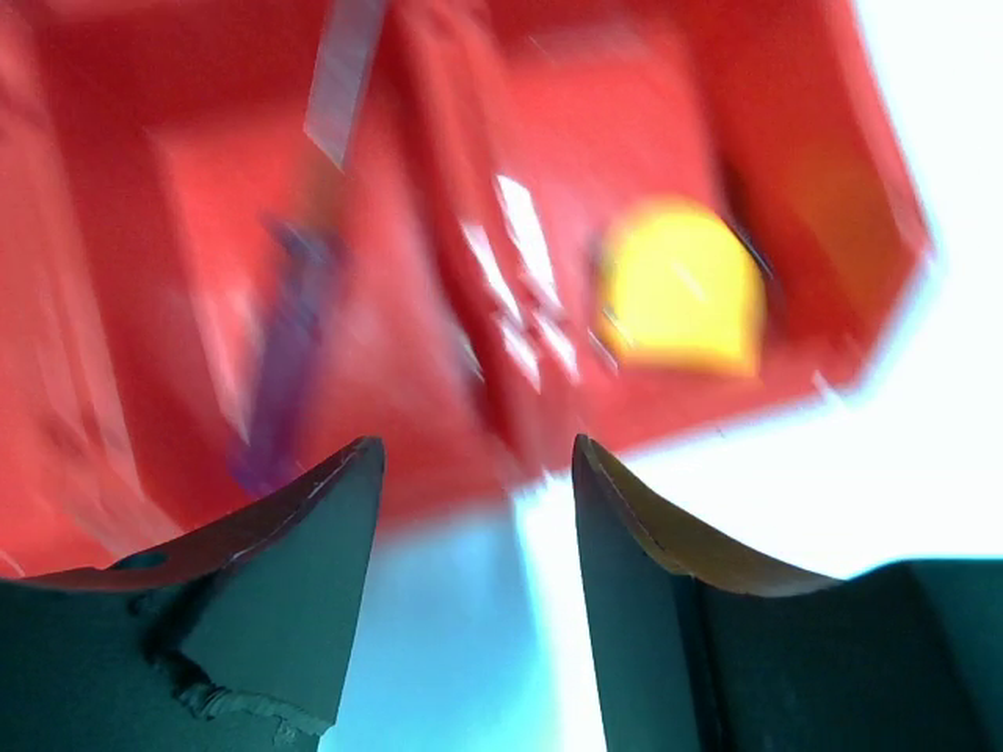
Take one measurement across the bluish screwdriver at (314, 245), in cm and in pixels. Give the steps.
Physical span ≈ 2.5 cm
Endpoints: (278, 239), (341, 250)
Span in the image = √((341 − 278)² + (250 − 239)²) = 64 px
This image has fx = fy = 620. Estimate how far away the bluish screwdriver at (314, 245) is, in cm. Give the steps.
Depth = focal length × physical span ÷ span in the image = 620 × 2.5 ÷ 64 = 24.2 cm
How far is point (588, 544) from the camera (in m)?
0.125
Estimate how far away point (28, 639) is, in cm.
4.4
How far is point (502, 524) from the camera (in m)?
0.239
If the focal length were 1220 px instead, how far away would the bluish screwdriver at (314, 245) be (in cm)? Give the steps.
Depth = focal length × physical span ÷ span in the image = 1220 × 2.5 ÷ 64 = 47.7 cm
